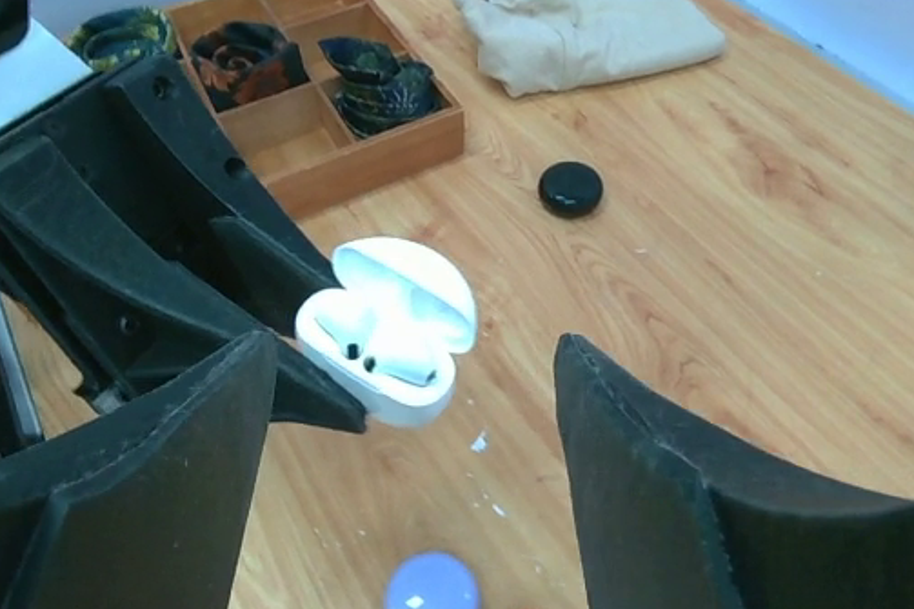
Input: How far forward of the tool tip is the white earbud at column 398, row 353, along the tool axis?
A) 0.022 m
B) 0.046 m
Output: A
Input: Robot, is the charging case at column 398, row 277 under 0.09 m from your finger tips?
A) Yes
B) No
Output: A
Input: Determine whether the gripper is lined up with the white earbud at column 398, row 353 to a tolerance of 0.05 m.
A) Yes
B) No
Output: A
